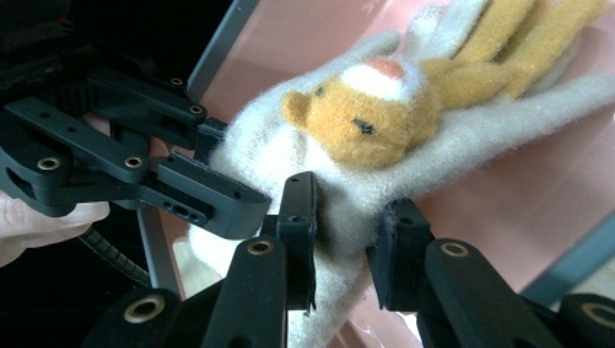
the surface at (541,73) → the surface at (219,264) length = 13.2 cm
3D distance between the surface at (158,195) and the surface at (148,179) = 0.7 cm
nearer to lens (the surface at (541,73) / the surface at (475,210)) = the surface at (541,73)
